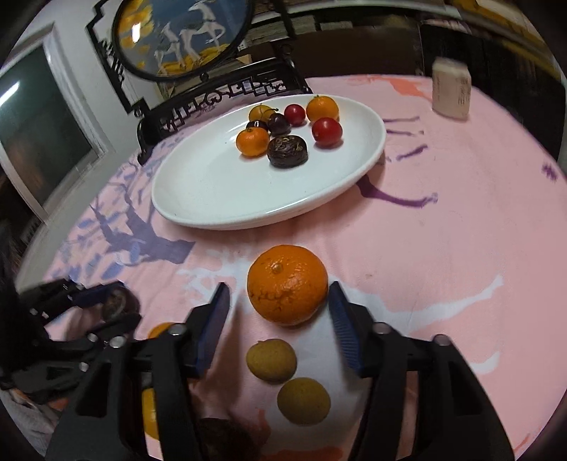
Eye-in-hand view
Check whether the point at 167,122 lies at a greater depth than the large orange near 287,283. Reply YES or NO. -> YES
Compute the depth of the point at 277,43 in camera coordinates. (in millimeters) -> 308 millimeters
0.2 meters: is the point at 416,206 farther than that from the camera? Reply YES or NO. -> NO
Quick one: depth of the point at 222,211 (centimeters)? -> 18.8 centimeters
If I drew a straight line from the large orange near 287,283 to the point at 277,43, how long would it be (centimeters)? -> 44.3 centimeters
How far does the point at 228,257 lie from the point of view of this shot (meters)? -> 0.163 meters
